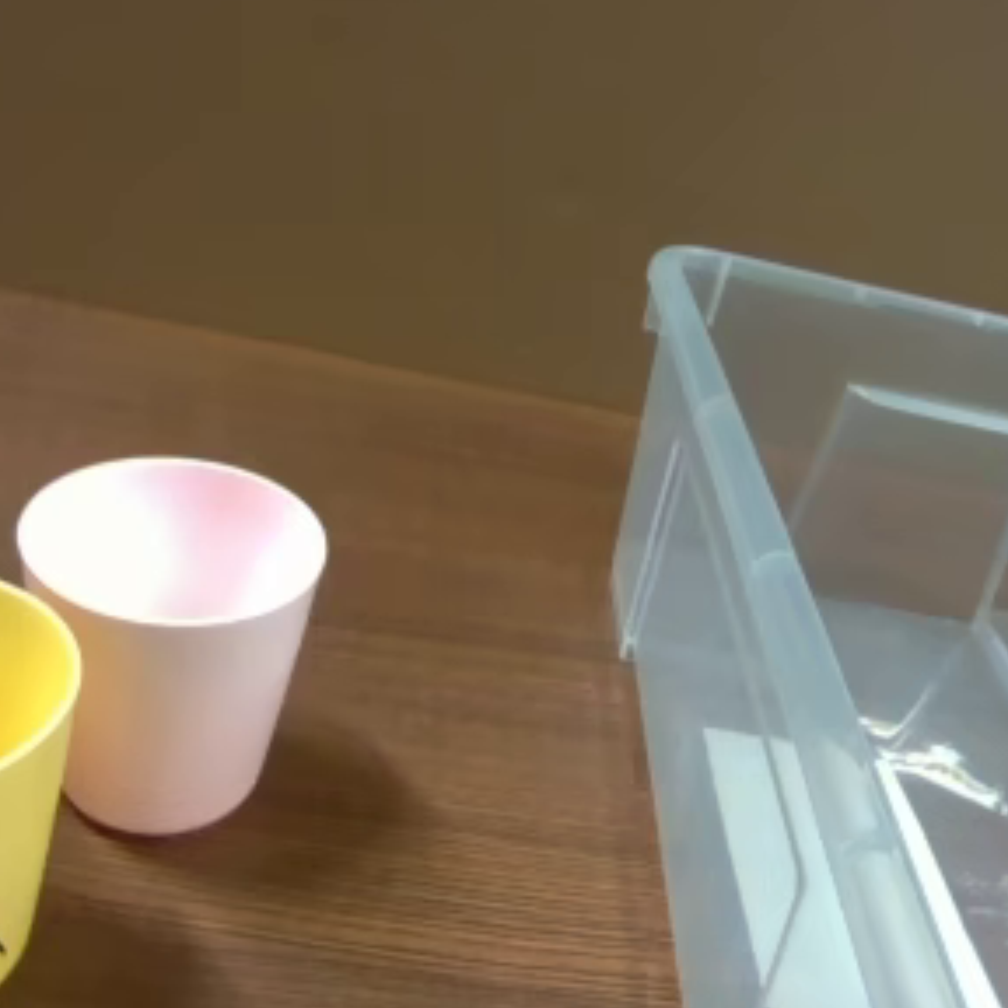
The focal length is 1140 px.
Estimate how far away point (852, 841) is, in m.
0.174
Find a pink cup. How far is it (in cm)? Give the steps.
Position in the image: (173, 547)
Opposite edges: (171, 460), (171, 831)
Span in pixels = 831 − 460 = 371 px
True span ≈ 10.2 cm
Depth = focal length × true span ÷ span in pixels = 1140 × 10.2 ÷ 371 = 31.3 cm
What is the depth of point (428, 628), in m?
0.420
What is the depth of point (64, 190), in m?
0.550
